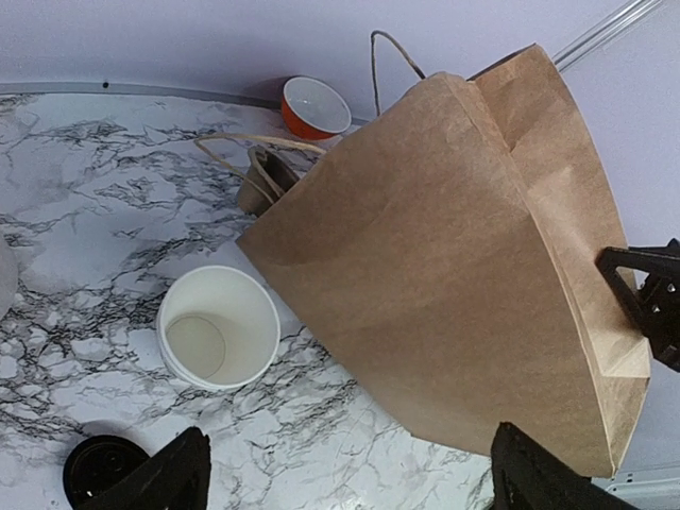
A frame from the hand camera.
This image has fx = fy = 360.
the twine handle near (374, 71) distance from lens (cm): 55.5
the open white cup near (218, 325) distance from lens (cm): 32.7
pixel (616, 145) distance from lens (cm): 54.5
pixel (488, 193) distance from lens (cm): 18.8
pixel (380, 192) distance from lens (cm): 23.4
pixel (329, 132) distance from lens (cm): 49.7
